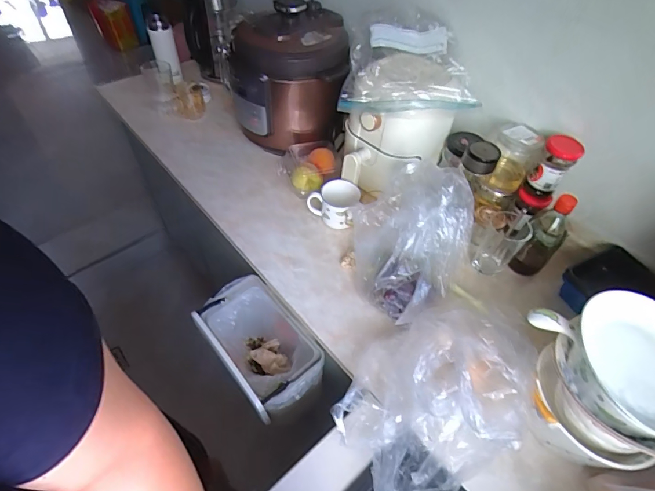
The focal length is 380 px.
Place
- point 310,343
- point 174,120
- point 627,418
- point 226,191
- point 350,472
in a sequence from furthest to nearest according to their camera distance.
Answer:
point 174,120 > point 226,191 > point 310,343 > point 350,472 > point 627,418

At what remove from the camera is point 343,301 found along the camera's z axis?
70.2cm

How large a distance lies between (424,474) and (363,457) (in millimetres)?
84

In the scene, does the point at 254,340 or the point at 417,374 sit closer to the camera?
the point at 417,374

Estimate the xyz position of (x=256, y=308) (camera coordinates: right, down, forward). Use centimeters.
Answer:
(-15.8, 14.1, 84.6)

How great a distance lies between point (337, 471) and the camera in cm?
52.8

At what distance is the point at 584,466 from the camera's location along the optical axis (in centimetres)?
54.3

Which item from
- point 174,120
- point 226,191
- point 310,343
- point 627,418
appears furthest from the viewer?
point 174,120

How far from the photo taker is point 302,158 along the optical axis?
0.862 meters

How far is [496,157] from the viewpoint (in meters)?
0.676

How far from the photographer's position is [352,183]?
790 millimetres

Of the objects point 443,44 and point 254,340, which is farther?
point 254,340

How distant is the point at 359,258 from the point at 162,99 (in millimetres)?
733

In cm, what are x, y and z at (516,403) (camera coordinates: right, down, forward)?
(22.0, 18.4, 44.3)

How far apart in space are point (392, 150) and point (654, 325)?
0.508 m

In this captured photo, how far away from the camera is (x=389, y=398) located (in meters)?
0.571

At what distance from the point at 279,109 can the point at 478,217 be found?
49.3 centimetres

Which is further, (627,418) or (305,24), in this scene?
(305,24)

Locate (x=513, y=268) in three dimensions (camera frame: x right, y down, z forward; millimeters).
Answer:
(369, 47, 756)

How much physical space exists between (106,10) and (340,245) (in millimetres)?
2357

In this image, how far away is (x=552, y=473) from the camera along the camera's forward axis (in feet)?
1.803

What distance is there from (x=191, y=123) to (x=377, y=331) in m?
0.740

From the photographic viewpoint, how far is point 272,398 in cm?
68.1
